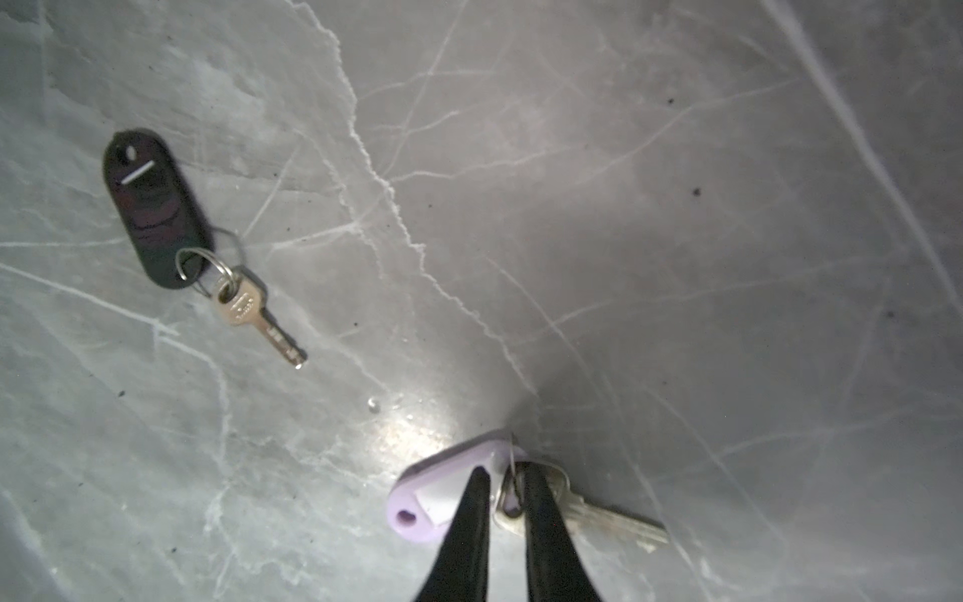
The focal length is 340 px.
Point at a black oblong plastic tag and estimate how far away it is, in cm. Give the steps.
Position in the image: (165, 224)
Endpoints: (123, 223), (189, 191)
Size in the image = √((189 − 123)² + (223 − 191)²) = 73 px
Physical size ≈ 2.3 cm
Distance = focal length × physical size ÷ size in the image = 340 × 2.3 ÷ 73 = 10.7 cm
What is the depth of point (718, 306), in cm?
9.6
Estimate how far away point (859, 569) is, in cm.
9.9
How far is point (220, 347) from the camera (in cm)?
11.0
